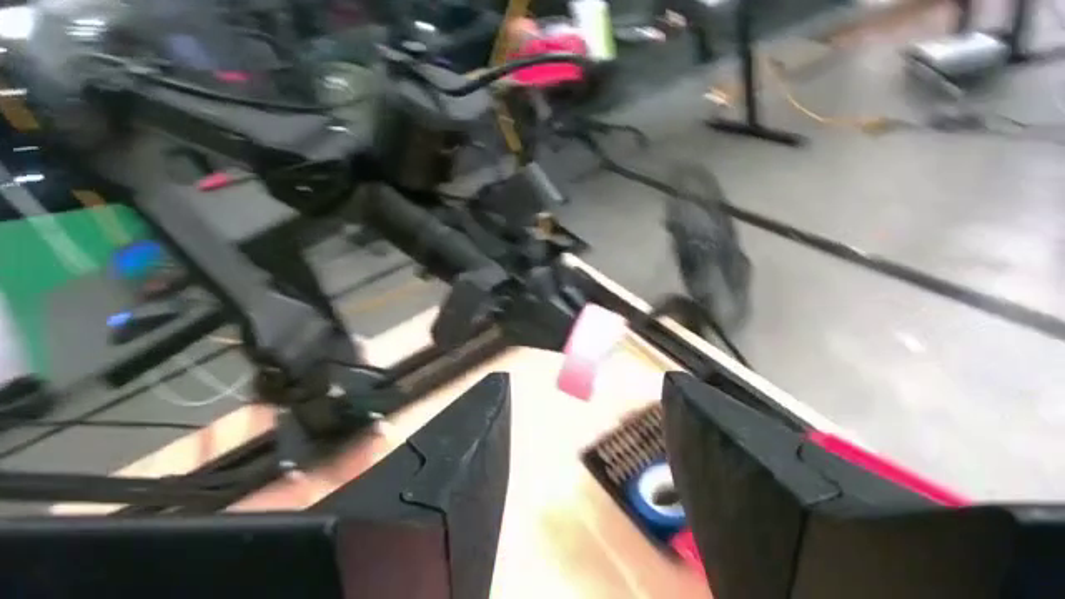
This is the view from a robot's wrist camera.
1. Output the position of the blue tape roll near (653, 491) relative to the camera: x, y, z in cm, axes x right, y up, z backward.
(9.2, -16.0, -44.9)
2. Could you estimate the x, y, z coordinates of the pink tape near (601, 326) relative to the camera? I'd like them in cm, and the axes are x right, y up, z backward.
(4.2, -2.0, -39.0)
